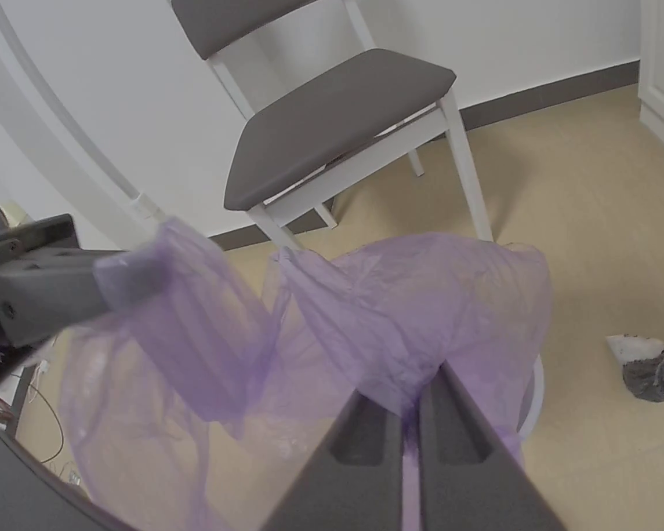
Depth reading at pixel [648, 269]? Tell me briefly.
Roughly 0.393 m.

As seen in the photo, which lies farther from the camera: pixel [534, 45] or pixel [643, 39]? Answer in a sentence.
Pixel [534, 45] lies farther out.

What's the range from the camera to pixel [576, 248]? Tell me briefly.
Approximately 0.512 m.

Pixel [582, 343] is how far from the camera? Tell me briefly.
About 0.430 m from the camera.

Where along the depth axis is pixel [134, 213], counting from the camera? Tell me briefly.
Approximately 1.097 m.

